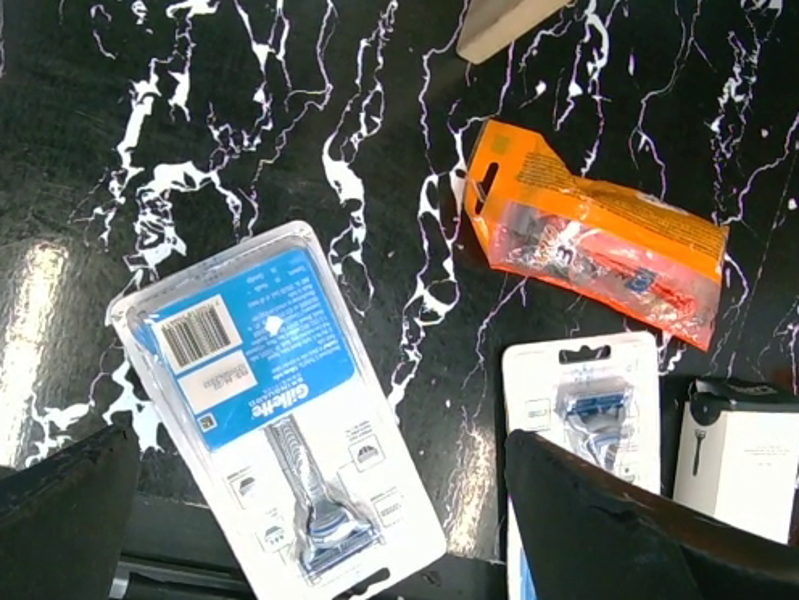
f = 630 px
Is the gripper more to the left than the white box seen at (741, 437) is? Answer yes or no.
yes
Find the distance between the orange pouch seen at (606, 242) and the camera. Use m. Round it.
Roughly 0.32 m.
How far do the arm's fingertips sit from the blister card seen at (244, 347)? Use m. Round it.
About 0.15 m from the blister card seen at (244, 347).
lateral offset of the orange pouch seen at (606, 242) from the gripper fingers? Use m. Round it.
0.14 m to the right, more or less.
remaining gripper advance to the white box seen at (741, 437)? Use m. Round it.
0.12 m.
